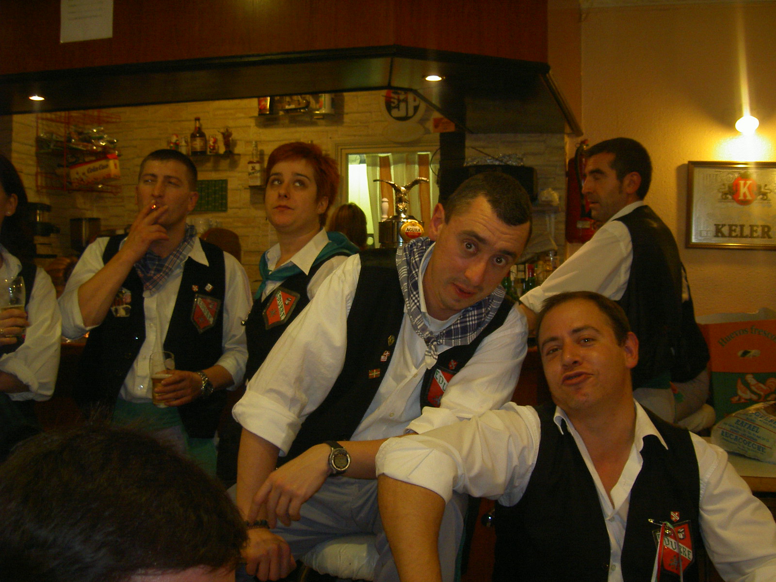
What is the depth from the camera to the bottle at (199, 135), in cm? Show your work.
Opposite edges: (198, 116), (199, 154)
Actual size across the view ≈ 22.7 cm
Size in the image = √((199 − 198)² + (154 − 116)²) = 38 px
Focal length ≈ 870 px
Distance = focal length × actual size ÷ size in the image = 870 × 22.7 ÷ 38 = 519.7 cm
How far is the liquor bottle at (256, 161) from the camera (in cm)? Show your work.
Opposite edges: (253, 140), (255, 186)
Actual size across the view ≈ 28.2 cm
Size in the image = √((255 − 253)² + (186 − 140)²) = 46 px
Distance = focal length × actual size ÷ size in the image = 870 × 28.2 ÷ 46 = 533.3 cm
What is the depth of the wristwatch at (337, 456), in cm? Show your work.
Opposite edges: (335, 441), (338, 475)
Actual size across the view ≈ 6.2 cm
Size in the image = √((338 − 335)² + (475 − 441)²) = 34 px
Distance = focal length × actual size ÷ size in the image = 870 × 6.2 ÷ 34 = 158.6 cm
